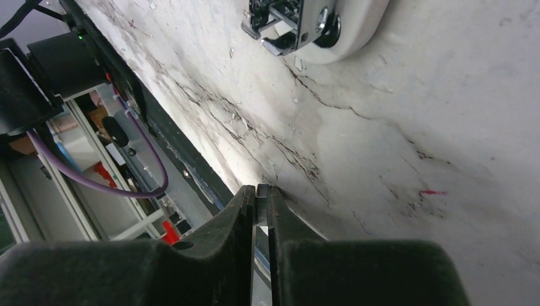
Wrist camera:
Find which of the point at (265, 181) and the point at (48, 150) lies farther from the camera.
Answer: the point at (48, 150)
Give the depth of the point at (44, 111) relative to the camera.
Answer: 11.5 inches
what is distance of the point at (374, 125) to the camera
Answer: 2.9 inches
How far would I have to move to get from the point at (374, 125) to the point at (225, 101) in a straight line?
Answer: 3.3 inches
